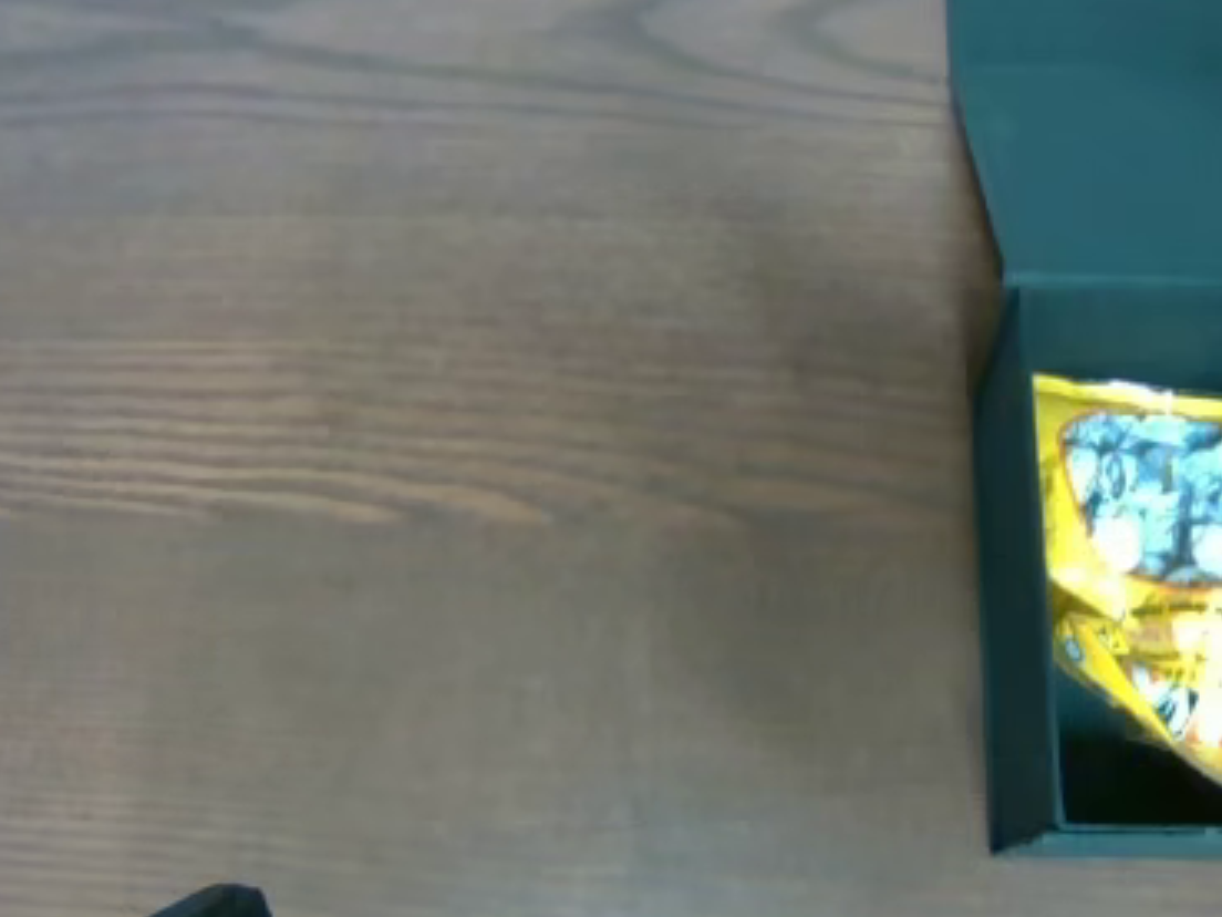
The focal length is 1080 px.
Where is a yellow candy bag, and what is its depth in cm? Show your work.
Pixel: (1157, 456)
Edge pixels: (1135, 388), (1211, 776)
Span in pixels = √((1211 − 1135)² + (776 − 388)²) = 395 px
Physical span ≈ 14.2 cm
Distance from the camera = focal length × physical span / span in pixels = 1080 × 14.2 / 395 = 38.8 cm
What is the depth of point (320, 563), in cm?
41.7
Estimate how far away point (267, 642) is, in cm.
40.8
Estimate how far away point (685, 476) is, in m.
0.425
